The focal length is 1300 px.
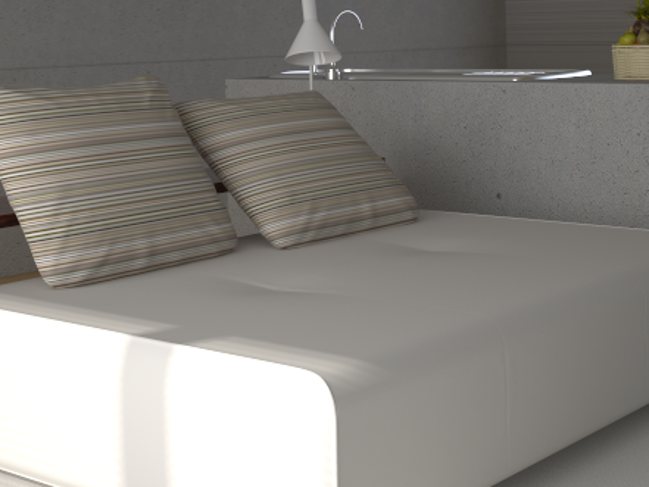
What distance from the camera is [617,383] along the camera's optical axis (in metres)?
3.89

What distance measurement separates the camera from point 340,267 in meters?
4.18

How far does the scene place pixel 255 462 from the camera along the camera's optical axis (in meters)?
3.07

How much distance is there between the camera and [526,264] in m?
4.12

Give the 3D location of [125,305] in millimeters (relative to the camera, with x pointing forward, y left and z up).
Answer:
(3714, 548, -164)

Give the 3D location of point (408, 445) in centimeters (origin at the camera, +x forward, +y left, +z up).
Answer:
(314, -20, -46)

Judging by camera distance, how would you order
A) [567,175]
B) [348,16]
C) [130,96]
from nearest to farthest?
1. [130,96]
2. [567,175]
3. [348,16]

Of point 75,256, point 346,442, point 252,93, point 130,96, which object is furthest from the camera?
point 252,93

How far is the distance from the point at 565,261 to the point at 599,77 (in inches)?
81.3

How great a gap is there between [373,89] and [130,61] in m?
1.91

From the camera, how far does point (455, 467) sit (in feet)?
10.8

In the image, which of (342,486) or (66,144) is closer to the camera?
(342,486)

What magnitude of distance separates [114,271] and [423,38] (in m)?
5.94

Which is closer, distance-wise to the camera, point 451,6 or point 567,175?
point 567,175

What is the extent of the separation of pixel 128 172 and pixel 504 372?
1.43 metres

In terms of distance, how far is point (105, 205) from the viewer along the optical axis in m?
4.07

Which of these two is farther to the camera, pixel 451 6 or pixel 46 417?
pixel 451 6

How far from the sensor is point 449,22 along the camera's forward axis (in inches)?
388

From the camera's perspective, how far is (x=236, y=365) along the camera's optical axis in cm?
310

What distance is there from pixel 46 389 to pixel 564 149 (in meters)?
2.79

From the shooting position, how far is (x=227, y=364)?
123 inches

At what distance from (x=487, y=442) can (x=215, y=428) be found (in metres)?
0.71

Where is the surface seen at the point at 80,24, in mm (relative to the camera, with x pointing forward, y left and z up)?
(7234, 1364, 1216)
